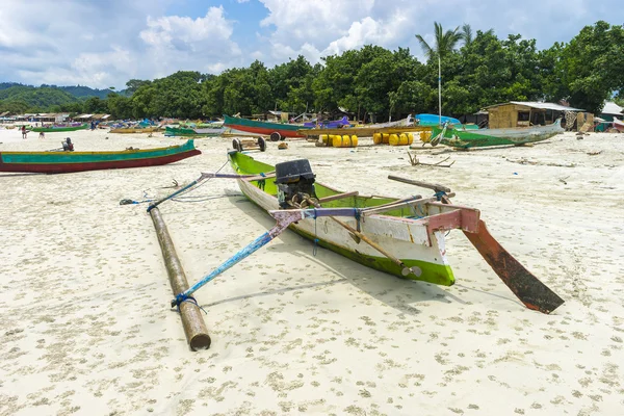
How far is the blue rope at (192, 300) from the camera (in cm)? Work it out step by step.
Endpoints: (171, 305), (207, 311)
Physical size: about 36.0 cm
Size in pixels = sqrt((207 - 171)^2 + (311 - 305)^2) = 36 px
Focal length: about 400 px
Distance = focal length * physical size / size in pixels = 400 * 36.0 / 36 = 400.0 cm
